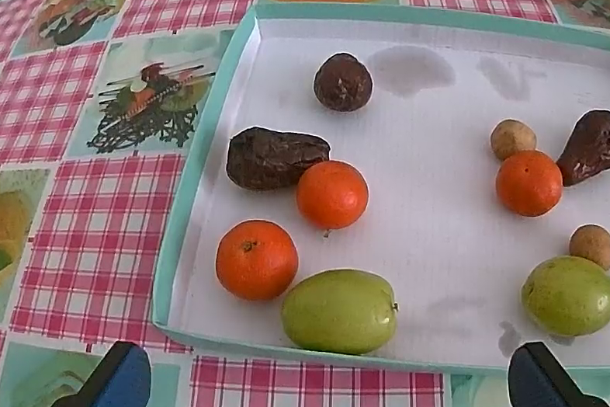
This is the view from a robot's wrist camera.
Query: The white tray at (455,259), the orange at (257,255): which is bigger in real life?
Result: The white tray
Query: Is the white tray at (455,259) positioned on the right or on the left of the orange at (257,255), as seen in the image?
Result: Right
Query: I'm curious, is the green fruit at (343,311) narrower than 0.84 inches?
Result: Nope
